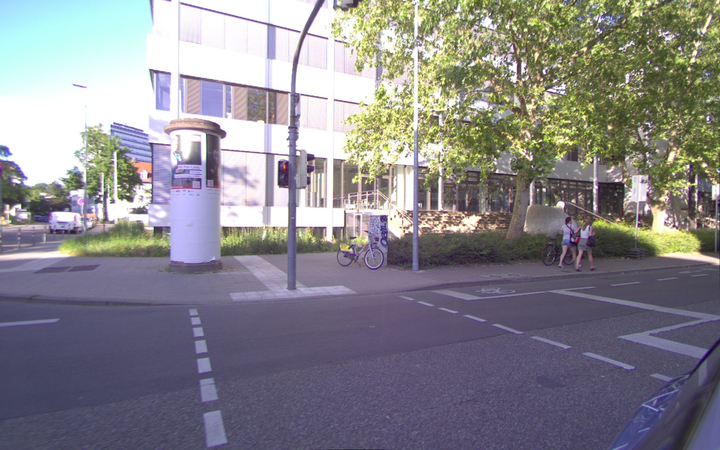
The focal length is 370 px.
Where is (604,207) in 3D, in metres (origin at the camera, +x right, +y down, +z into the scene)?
(24.61, -1.26, 36.75)

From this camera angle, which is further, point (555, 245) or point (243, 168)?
point (243, 168)

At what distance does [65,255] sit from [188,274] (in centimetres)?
724

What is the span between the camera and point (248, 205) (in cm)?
2170

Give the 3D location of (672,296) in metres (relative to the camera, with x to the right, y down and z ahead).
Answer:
(6.86, 1.57, 8.06)

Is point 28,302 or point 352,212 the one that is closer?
point 28,302

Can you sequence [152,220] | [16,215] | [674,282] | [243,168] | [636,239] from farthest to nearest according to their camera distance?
1. [16,215]
2. [243,168]
3. [152,220]
4. [636,239]
5. [674,282]

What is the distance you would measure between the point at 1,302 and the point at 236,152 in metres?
15.4

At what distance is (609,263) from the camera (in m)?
13.7

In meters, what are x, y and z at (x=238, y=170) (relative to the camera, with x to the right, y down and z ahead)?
(-6.74, -2.83, 21.55)

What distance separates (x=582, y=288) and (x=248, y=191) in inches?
695

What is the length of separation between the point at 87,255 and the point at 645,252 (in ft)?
73.0

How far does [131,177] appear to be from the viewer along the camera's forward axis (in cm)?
7514

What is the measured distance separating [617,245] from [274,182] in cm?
1757

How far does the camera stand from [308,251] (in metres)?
15.7

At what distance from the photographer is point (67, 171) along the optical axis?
237ft

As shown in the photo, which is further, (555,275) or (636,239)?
(636,239)

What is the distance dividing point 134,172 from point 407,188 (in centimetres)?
6851

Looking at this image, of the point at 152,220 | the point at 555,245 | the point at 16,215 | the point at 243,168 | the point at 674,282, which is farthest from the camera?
the point at 16,215

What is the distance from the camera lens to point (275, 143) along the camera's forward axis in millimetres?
22246

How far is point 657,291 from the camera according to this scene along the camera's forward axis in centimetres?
869

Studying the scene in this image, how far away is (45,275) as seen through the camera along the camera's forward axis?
949cm

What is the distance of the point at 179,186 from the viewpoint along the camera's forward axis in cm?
1027
